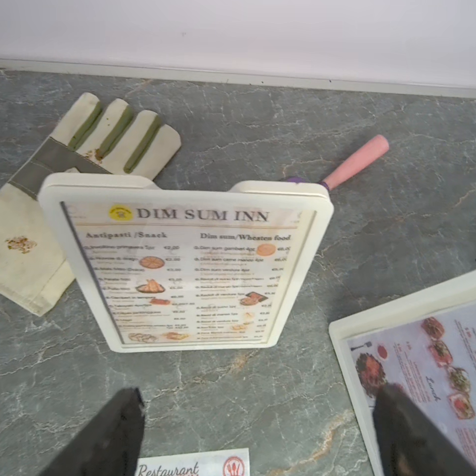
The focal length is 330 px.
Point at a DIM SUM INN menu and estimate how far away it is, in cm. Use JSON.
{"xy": [190, 268], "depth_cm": 24.0}
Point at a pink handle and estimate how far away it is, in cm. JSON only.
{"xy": [374, 149], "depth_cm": 44.9}
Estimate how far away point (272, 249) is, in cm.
23.0
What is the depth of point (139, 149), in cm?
42.3
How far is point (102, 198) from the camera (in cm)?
18.4
